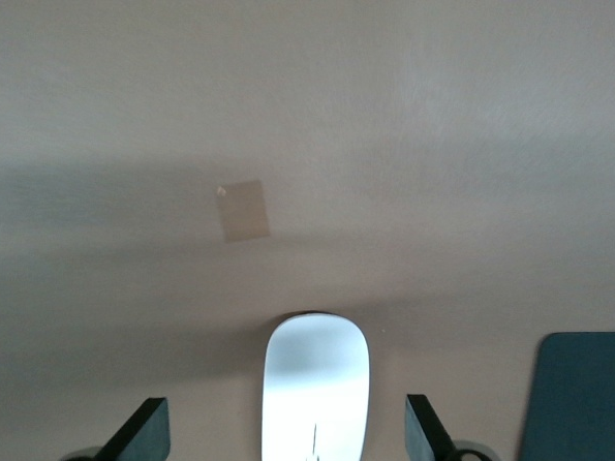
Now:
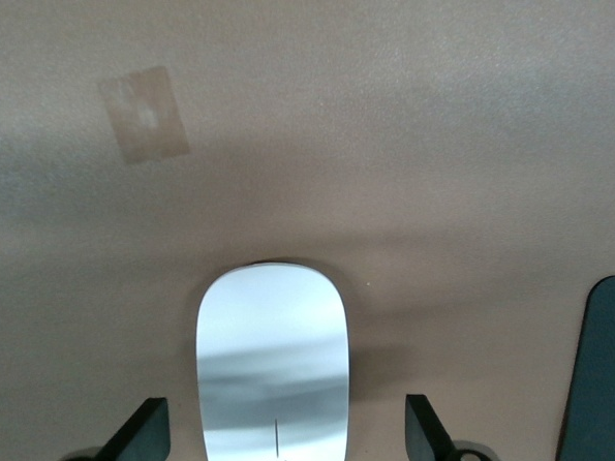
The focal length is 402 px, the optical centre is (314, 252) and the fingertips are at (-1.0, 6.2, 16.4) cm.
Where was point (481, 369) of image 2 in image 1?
[460, 396]
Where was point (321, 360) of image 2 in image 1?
[350, 383]
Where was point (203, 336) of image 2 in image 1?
[269, 363]
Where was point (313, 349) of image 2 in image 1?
[346, 376]
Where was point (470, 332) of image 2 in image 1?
[454, 369]
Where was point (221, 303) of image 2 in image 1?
[285, 340]
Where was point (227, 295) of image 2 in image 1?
[289, 334]
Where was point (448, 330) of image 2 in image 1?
[438, 366]
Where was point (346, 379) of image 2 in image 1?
[366, 398]
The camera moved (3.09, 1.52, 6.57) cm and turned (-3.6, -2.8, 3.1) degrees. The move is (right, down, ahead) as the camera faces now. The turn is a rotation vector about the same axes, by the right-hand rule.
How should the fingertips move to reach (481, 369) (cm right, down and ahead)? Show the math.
Same point in image 1: (460, 396)
Lens distortion: small
Corrected for the turn = (460, 396) rotated by (3.6, 2.8, -3.1) degrees = (486, 362)
Parallax in y = 362 - 369 = -7 px, too small to triangulate
Depth ≈ 18.5 cm
Right of the camera = (x - centre x) × depth / focal length = (481 - 314) × 18.5 / 402 = 7.7 cm
Down from the camera = (y - centre y) × depth / focal length = (369 - 252) × 18.5 / 402 = 5.4 cm
From the fingertips = (right, down, depth) - fingertips = (7.7, 5.4, 18.5) - (-1.0, 6.2, 16.4) = (8.7, -0.8, 2.1) cm
Would closing now pinch that exact spot? no
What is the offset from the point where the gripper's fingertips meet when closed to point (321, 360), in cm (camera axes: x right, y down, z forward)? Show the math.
Same point in image 1: (350, 383)
Lens distortion: small
Corrected for the turn = (350, 383) rotated by (3.6, 2.8, -3.1) degrees = (375, 354)
Parallax in x = 375 - 321 = 54 px
Pixels from centre = 375 - 314 = 61 px
Depth = (focal length × move right - pixels from centre × move ahead) / parallax = (402 × 3.09 - 61 × 6.57) / 54 = (1242.18 - 400.77) / 54 = 841.41 / 54 = 15.6 cm
Right of the camera = (x - centre x) × depth / focal length = (321 - 314) × 15.6 / 402 = 0.3 cm
Down from the camera = (y - centre y) × depth / focal length = (360 - 252) × 15.6 / 402 = 4.2 cm
From the fingertips = (right, down, depth) - fingertips = (0.3, 4.2, 15.6) - (-1.0, 6.2, 16.4) = (1.3, -2.0, -0.8) cm
Would closing now pinch that exact spot? no
